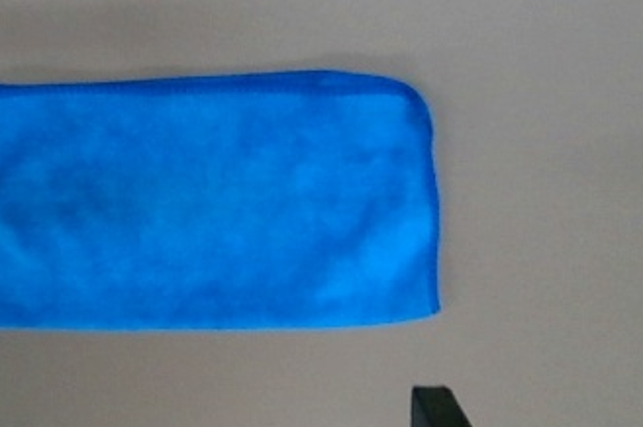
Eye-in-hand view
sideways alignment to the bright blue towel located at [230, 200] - 0.9 centimetres right
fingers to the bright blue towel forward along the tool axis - 26.6 centimetres
